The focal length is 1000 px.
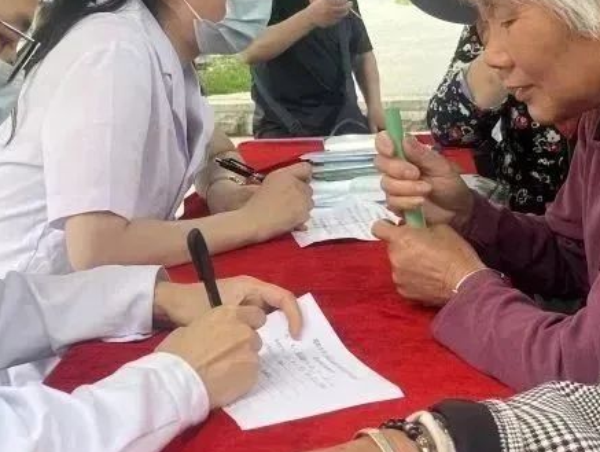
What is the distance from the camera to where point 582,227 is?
188 centimetres

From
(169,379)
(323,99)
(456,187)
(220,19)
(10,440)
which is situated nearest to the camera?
(10,440)

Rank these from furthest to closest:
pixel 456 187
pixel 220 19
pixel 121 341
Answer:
1. pixel 220 19
2. pixel 456 187
3. pixel 121 341

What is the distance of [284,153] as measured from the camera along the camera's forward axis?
3.01 meters

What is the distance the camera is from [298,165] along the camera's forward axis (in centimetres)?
229

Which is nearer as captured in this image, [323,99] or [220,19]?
[220,19]

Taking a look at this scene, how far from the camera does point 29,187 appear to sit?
2.07 metres

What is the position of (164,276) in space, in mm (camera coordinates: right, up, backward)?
(-224, -84, -1635)

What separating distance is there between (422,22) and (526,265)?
8.91m

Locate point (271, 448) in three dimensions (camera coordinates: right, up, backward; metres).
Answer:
(-0.03, -0.26, -1.19)

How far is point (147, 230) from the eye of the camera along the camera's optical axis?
76.8 inches

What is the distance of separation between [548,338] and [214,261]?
81 centimetres

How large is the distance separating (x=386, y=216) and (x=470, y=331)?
739 mm

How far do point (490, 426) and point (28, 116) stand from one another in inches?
50.3

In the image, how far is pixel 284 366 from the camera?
142 centimetres

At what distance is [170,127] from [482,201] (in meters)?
0.69

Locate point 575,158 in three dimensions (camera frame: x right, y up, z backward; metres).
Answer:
(0.50, 0.12, -1.86)

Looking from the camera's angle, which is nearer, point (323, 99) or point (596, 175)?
point (596, 175)

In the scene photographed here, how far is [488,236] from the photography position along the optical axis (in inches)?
76.1

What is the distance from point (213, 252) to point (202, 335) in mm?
743

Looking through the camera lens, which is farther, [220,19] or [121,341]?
[220,19]

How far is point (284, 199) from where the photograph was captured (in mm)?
2118

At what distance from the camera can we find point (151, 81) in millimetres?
2043
